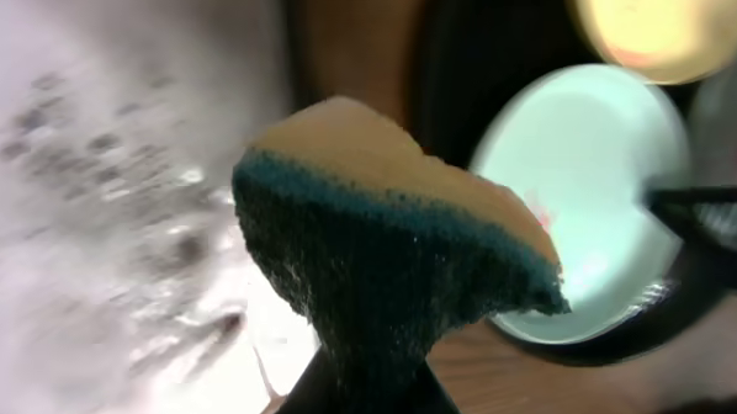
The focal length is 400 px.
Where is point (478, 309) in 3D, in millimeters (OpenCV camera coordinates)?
(19, 18, 69)

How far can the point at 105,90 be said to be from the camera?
173 millimetres

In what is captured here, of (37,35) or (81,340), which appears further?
(81,340)

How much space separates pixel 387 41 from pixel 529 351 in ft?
0.773

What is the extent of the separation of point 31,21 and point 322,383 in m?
0.189

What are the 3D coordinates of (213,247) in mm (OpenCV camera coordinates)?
(-77, 20, 199)

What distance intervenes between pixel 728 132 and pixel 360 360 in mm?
399

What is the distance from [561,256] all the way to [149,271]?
26.1 centimetres

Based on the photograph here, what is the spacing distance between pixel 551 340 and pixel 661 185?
0.145 meters

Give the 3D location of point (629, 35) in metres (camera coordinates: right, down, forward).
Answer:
(0.172, -0.113, 0.262)

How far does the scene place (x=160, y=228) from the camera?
7.47 inches

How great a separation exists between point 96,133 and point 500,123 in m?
0.213

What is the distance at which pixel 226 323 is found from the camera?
20.8cm

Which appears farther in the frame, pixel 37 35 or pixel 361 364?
pixel 37 35

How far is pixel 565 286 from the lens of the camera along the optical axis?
0.292 m

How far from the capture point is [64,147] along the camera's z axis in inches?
6.77

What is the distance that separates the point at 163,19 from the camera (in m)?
0.174

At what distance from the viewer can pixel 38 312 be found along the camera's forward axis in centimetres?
18.0

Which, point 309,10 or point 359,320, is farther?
point 309,10

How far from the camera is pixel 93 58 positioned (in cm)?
16.9

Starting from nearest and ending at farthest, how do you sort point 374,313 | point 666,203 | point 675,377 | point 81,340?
point 374,313
point 81,340
point 666,203
point 675,377

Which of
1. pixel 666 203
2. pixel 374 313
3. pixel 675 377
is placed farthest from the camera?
pixel 675 377

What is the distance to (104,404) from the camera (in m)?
0.196
